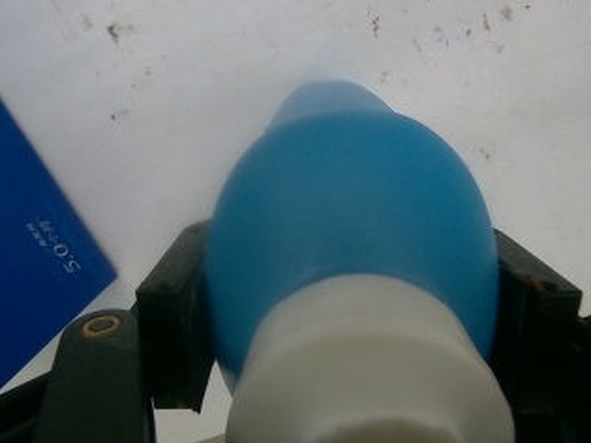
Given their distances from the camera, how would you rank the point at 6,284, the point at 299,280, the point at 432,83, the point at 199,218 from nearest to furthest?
the point at 299,280, the point at 6,284, the point at 432,83, the point at 199,218

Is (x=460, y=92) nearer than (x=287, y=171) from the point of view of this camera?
No

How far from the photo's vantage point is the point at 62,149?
0.218m

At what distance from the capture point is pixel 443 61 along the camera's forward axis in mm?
193

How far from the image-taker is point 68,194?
0.227 metres

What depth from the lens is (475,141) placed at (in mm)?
204

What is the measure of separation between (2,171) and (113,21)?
0.294 feet

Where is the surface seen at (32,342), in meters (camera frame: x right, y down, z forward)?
(-0.112, 0.052, 0.174)

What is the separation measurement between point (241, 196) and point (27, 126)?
0.636ft

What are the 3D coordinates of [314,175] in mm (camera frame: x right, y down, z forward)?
(3, -8, 75)

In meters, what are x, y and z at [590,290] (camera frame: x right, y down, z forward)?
(0.166, 0.039, 0.226)

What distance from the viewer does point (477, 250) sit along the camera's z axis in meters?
0.080

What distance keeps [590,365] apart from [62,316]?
0.204 metres

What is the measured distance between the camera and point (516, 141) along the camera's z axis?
203mm

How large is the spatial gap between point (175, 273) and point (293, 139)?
0.114 ft

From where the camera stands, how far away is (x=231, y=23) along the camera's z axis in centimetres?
19.3

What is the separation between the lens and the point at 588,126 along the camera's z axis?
7.83 inches

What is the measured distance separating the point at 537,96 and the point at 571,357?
16.5cm

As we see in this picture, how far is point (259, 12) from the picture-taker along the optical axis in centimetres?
19.1

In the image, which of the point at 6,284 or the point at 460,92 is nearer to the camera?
the point at 6,284

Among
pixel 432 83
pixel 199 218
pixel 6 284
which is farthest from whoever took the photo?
pixel 199 218

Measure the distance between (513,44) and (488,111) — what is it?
3.2 centimetres

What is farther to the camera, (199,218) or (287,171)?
(199,218)
